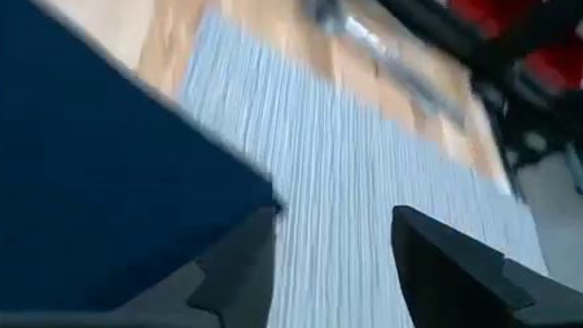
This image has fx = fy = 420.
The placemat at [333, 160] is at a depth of 0.264 metres.
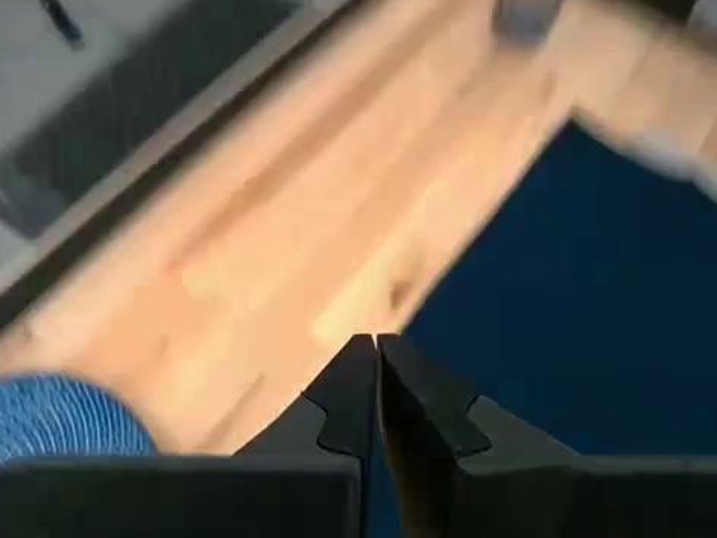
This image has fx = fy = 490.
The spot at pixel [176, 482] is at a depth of 0.033 metres.
